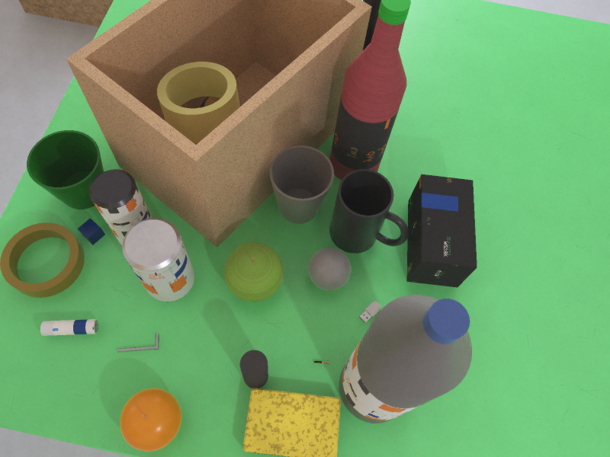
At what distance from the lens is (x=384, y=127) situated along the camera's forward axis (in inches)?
26.04

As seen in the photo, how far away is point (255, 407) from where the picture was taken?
0.611 metres

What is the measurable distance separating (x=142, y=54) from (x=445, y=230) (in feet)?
1.446

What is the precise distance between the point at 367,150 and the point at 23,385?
52.4 cm

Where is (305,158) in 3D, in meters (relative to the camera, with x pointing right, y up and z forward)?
(0.001, 0.096, 0.710)

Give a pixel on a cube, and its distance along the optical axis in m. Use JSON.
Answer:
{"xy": [91, 231], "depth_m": 0.699}

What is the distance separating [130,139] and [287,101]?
195mm

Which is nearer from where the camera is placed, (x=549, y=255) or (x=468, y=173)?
(x=549, y=255)

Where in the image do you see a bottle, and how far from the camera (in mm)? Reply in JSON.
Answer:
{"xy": [407, 358], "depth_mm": 408}

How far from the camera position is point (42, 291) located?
66.1 cm

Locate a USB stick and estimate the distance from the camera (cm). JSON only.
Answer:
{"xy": [370, 311], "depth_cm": 68.7}

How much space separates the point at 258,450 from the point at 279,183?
34.4 centimetres

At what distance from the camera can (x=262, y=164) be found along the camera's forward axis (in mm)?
668

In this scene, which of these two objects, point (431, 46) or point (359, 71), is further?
point (431, 46)

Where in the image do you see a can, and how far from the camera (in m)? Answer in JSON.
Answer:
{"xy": [118, 201], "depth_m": 0.596}

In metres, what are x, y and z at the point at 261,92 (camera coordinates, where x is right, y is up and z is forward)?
(-0.047, 0.149, 0.568)

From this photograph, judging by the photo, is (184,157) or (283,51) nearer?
(184,157)

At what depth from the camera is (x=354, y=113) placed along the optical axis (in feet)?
2.099

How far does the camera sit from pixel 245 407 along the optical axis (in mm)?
634

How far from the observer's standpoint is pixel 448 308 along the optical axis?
377 mm

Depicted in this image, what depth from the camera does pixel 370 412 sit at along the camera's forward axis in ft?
1.857
